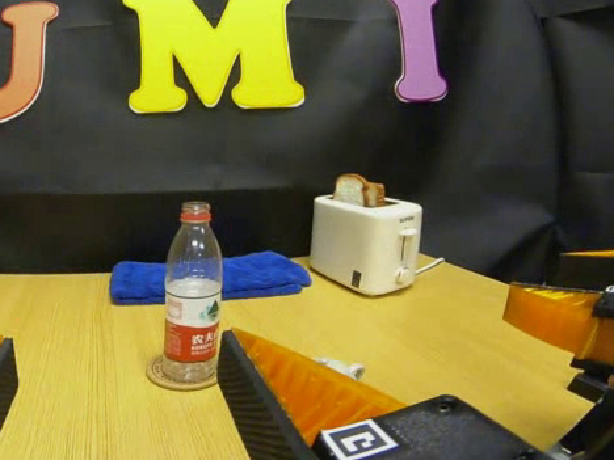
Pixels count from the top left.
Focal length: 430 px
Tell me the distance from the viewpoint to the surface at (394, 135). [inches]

About 34 in.

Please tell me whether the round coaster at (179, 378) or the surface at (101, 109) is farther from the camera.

The surface at (101, 109).

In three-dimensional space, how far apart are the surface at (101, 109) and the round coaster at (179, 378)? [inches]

About 21 in.

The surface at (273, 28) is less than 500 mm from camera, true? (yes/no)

No.

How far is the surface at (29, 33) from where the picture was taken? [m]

About 0.56 m.

